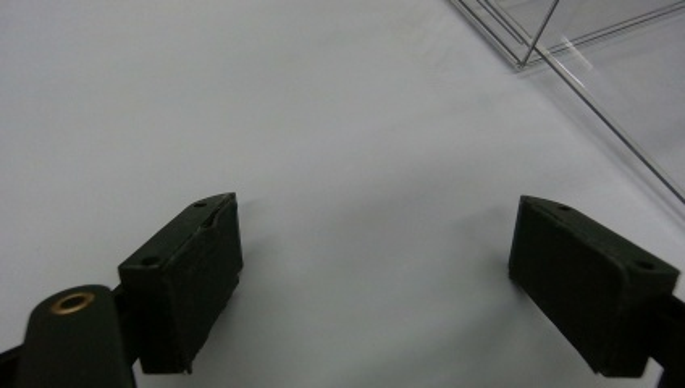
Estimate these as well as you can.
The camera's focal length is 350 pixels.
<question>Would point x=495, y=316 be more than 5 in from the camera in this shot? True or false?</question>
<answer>False.</answer>
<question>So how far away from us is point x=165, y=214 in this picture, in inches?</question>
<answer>4.4 in.</answer>
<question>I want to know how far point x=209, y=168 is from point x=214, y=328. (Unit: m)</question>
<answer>0.053 m.</answer>
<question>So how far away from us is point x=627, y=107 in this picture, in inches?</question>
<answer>5.2 in.</answer>
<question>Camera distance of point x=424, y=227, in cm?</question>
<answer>10.9 cm.</answer>
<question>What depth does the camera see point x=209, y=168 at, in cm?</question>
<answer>12.0 cm.</answer>
